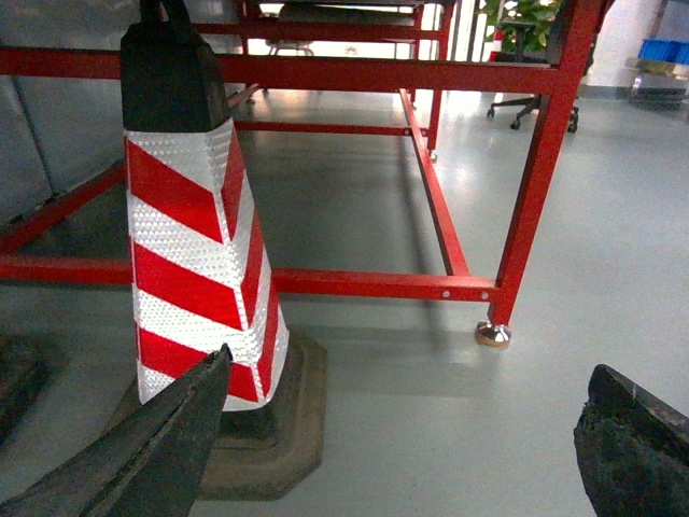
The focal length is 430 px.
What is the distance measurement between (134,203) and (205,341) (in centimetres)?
20.9

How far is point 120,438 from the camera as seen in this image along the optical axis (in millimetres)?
72

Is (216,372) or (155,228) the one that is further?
(155,228)

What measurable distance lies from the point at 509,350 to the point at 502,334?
3.9cm

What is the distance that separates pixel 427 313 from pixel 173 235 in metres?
0.673

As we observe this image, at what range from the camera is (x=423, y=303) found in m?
1.084

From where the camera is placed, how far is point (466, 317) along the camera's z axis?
3.417 ft

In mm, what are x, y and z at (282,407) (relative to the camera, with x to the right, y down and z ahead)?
(-118, 237, 737)

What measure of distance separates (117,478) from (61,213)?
139.3 cm

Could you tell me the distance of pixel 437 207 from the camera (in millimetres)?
1236

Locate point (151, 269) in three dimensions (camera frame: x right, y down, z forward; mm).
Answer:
(-257, 2, 554)

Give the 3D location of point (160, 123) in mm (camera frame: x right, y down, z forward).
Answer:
(-214, -163, 484)

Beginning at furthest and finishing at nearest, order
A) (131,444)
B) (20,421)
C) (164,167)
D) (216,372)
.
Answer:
(20,421) → (164,167) → (216,372) → (131,444)

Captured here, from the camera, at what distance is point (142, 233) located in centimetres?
53.2

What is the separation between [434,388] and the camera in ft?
2.799

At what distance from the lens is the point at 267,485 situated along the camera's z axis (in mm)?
643

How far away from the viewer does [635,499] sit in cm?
8.0

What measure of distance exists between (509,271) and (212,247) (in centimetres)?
59.4

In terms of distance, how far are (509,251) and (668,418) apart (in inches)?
32.15

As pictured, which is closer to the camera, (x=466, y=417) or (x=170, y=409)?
(x=170, y=409)

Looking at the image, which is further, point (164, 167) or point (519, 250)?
point (519, 250)

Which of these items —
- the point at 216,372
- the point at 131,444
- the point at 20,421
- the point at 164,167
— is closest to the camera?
the point at 131,444

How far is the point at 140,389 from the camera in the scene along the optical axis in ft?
2.138
